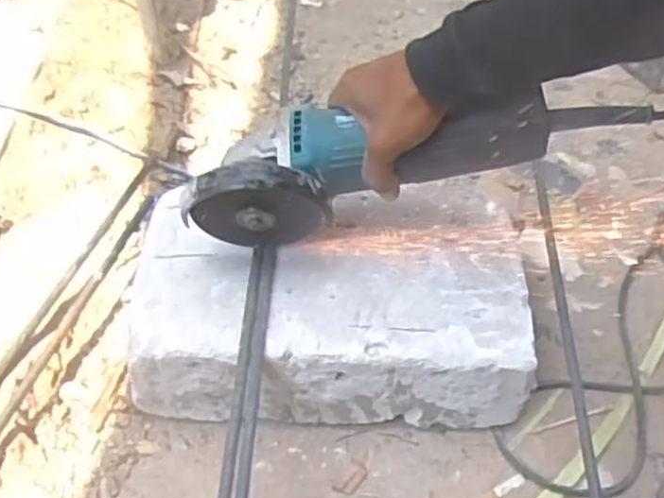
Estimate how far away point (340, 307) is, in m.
0.574
